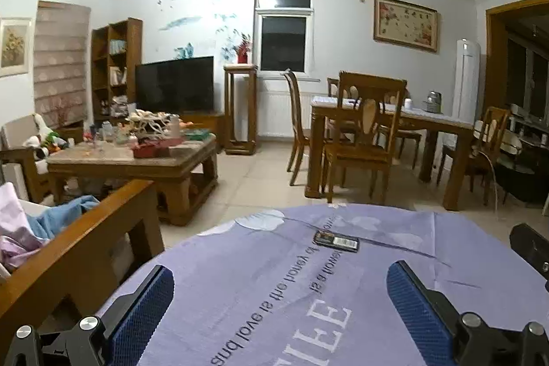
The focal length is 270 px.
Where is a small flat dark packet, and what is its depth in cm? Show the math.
Position in the image: (336, 241)
Edges: (314, 236), (359, 246)
Size in the image = √((359 − 314)² + (246 − 236)²) = 46 px
Real size ≈ 6.6 cm
Depth = focal length × real size ÷ size in the image = 270 × 6.6 ÷ 46 = 38.7 cm
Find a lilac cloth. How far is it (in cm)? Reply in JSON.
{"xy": [269, 319], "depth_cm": 23.5}
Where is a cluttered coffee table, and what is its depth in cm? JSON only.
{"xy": [134, 163], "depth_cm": 152.6}
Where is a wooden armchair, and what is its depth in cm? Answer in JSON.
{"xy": [69, 249], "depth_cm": 56.3}
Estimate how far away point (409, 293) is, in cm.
8.9
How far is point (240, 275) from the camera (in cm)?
29.1
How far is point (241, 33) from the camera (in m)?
3.11
